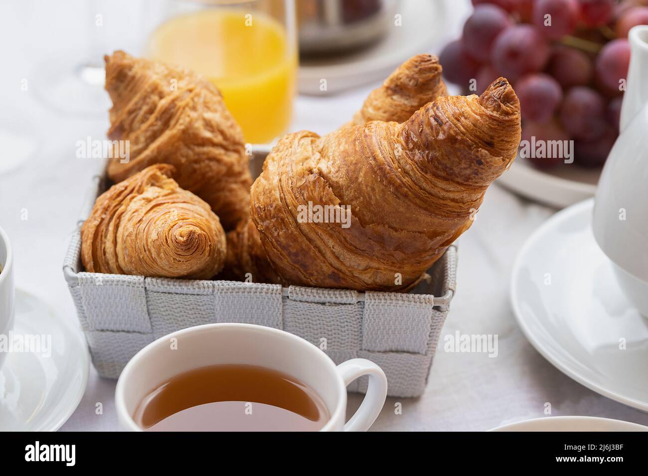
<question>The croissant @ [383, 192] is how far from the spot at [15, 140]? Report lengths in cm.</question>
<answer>34.1</answer>
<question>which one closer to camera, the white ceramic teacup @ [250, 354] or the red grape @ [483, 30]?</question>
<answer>white ceramic teacup</answer>
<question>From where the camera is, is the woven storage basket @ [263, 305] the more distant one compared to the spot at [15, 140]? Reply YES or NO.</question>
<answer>NO</answer>
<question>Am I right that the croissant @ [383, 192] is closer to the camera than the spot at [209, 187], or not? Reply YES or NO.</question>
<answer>YES</answer>
